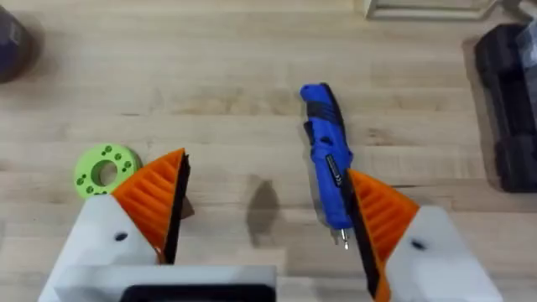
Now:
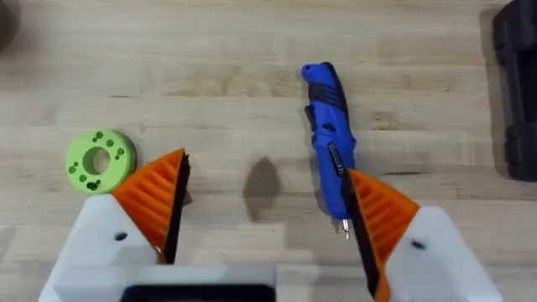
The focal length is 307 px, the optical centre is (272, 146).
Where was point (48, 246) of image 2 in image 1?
[48, 258]
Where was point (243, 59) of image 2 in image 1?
[246, 81]
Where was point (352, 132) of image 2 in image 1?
[349, 146]
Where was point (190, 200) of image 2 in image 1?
[192, 212]
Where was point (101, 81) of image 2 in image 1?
[113, 101]
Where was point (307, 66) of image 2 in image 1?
[305, 86]
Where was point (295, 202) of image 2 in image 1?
[295, 215]
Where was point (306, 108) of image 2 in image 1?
[305, 124]
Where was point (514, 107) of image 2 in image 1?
[500, 123]
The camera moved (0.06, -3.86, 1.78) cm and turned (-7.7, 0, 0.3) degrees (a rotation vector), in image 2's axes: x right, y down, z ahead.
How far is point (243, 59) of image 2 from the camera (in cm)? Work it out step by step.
In image 1: (246, 81)
Lens distortion: small
With the camera's turn undone = (246, 81) rotated by (7.7, 0, -0.3) degrees = (245, 36)
Shift in y = 36 - 59 = -23 px
Pixels from centre = 36 - 146 = -110 px
Depth = (focal length * move down - pixels from centre * move ahead) / shift = (307 * (-3.86) - (-110) * 1.78) / (-23) = (-1185.02 - (-195.8)) / (-23) = -989.22 / (-23) = 43.0 cm
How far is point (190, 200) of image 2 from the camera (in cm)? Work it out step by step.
In image 1: (192, 212)
Lens distortion: small
With the camera's turn undone = (192, 212) rotated by (7.7, 0, -0.3) degrees = (194, 170)
Shift in y = 170 - 200 = -30 px
Pixels from centre = 170 - 146 = 24 px
Depth = (focal length * move down - pixels from centre * move ahead) / shift = (307 * (-3.86) - 24 * 1.78) / (-30) = (-1185.02 - 42.72) / (-30) = -1227.74 / (-30) = 40.9 cm
